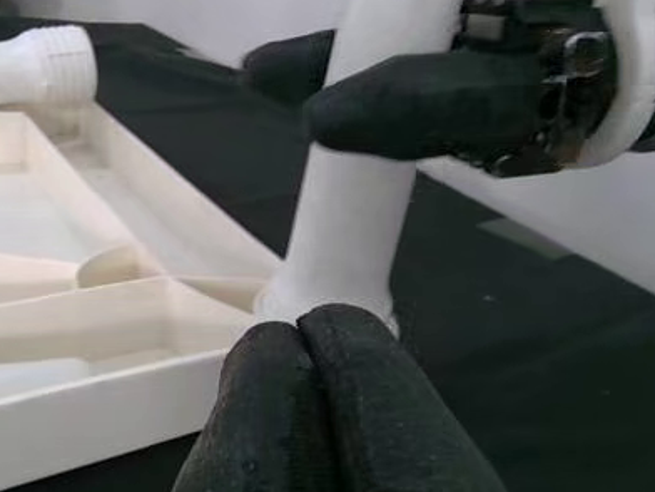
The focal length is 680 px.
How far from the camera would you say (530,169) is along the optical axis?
232 millimetres

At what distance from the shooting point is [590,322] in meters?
0.411

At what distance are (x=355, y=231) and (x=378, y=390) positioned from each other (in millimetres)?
163

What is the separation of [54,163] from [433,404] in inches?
13.48

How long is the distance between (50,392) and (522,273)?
339mm

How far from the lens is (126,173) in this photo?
0.409m

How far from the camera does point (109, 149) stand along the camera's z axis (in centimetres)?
42.3

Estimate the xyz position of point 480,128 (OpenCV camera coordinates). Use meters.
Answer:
(0.044, -0.034, 0.203)

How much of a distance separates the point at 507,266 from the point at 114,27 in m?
0.609

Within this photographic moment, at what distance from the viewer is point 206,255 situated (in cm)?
34.6

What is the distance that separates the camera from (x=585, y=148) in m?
0.233

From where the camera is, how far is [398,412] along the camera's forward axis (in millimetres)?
69

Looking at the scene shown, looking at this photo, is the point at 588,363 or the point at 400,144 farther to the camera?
the point at 588,363

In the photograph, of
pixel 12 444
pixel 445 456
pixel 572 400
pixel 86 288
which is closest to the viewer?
pixel 445 456

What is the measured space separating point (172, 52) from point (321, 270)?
0.624 meters

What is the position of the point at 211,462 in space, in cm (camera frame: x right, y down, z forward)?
(-1.2, 2.1, 6.5)

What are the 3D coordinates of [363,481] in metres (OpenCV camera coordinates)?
(0.003, 0.022, 0.063)

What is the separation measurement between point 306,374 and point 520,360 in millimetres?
298

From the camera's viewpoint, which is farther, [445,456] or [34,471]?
[34,471]

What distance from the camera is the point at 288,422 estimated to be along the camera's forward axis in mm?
69

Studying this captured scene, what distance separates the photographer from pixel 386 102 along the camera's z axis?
7.64 inches

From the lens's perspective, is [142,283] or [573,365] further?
[573,365]

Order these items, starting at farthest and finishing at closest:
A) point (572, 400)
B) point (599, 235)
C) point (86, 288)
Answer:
point (599, 235) > point (572, 400) > point (86, 288)
